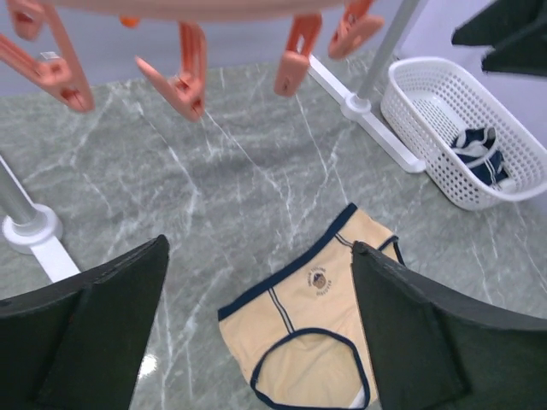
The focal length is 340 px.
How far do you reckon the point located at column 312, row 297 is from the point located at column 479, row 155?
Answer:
18.3 inches.
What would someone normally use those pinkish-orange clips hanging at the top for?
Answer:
Holding up laundry to dry
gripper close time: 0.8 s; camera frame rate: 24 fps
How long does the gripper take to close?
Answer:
0.8 s
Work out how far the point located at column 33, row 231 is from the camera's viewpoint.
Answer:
15.4 inches.
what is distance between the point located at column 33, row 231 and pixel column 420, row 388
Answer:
17.5 inches.
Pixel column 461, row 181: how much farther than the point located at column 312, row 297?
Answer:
4.8 inches.
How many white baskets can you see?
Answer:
One
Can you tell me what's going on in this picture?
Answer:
A peach-coloured piece of fabric with dark blue trim lies on a grey marble-patterned floor between two dark gripper fingers, with clips hanging above and a white basket holding some fabric at the upper right.
